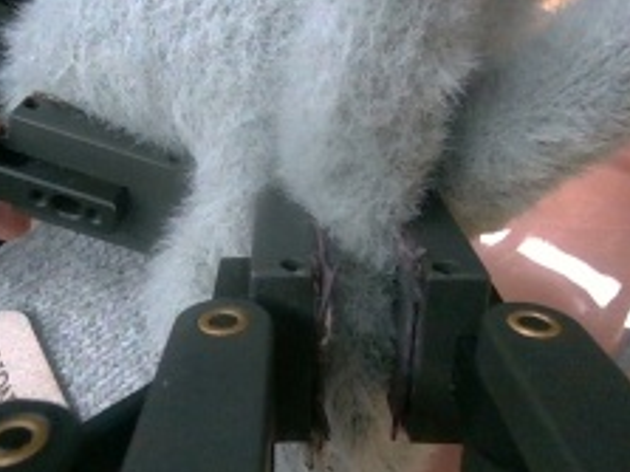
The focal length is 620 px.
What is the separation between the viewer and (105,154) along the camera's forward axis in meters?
0.113

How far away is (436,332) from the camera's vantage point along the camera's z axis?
0.256 feet

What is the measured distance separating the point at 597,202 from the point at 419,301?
216 mm

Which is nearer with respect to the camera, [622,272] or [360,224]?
[360,224]

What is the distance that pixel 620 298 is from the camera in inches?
9.60

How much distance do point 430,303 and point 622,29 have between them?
0.143 feet

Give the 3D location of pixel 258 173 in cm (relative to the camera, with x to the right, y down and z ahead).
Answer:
(-0.9, -1.0, 9.5)

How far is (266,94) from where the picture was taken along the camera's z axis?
104 mm

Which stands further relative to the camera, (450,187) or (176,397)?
(450,187)

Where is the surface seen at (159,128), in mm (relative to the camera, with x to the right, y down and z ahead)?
(-29, -20, 111)

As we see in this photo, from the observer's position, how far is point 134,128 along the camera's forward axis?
0.378 feet

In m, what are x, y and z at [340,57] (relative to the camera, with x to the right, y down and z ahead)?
(0.003, -0.024, 0.082)

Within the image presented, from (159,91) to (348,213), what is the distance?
46 mm

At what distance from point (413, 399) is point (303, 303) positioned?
0.020 metres

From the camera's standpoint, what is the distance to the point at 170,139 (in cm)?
11.0

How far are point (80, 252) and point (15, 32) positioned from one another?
5.6cm

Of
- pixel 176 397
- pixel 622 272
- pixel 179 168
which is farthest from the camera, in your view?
pixel 622 272

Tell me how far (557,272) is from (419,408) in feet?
0.637

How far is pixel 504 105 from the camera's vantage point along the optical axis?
93 mm

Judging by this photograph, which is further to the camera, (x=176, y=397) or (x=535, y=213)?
(x=535, y=213)

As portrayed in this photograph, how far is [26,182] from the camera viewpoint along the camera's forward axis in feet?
0.370

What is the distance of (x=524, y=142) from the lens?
92 mm

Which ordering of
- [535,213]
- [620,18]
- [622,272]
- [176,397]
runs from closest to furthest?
1. [176,397]
2. [620,18]
3. [622,272]
4. [535,213]
